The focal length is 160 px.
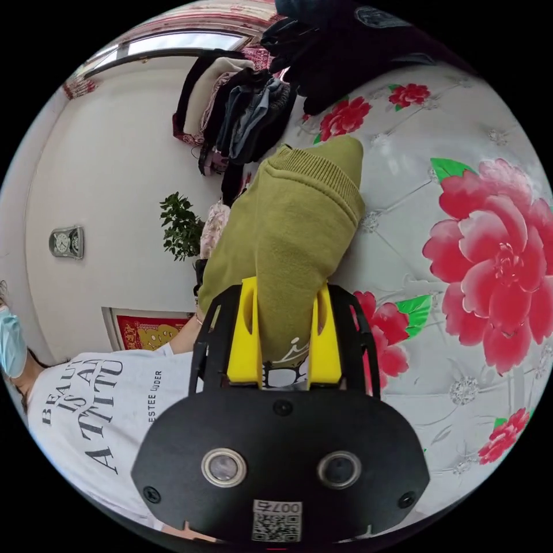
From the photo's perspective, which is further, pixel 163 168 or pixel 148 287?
pixel 148 287

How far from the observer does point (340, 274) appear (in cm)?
22.7

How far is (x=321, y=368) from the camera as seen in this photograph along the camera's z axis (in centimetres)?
6.2

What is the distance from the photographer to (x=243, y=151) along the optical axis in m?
0.57

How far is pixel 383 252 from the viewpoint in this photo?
0.559 ft

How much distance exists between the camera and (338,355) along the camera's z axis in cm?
6.6

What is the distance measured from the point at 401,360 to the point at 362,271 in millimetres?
120

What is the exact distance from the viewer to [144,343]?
1723 mm

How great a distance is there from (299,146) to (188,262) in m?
1.50

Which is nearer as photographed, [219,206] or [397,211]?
[397,211]

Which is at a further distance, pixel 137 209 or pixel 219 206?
pixel 137 209

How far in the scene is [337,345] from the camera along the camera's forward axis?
70 mm

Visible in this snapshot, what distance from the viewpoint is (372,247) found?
0.601 ft

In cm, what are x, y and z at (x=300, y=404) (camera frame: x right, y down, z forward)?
(0.9, 4.1, 4.5)

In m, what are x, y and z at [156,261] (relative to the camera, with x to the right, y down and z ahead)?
(-1.196, -0.210, 1.378)

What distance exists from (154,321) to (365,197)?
2.33 meters

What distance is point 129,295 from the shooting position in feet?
4.40

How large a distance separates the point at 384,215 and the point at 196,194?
1.61 m

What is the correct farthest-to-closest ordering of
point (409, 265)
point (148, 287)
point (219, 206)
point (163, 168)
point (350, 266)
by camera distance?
point (148, 287)
point (163, 168)
point (219, 206)
point (350, 266)
point (409, 265)

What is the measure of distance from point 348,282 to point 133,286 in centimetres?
195.5

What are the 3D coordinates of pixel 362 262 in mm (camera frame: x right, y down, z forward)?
(116, -26, 197)

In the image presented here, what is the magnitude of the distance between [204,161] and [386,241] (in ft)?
4.84

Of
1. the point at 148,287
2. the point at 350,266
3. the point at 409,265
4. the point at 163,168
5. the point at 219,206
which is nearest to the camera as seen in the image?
the point at 409,265
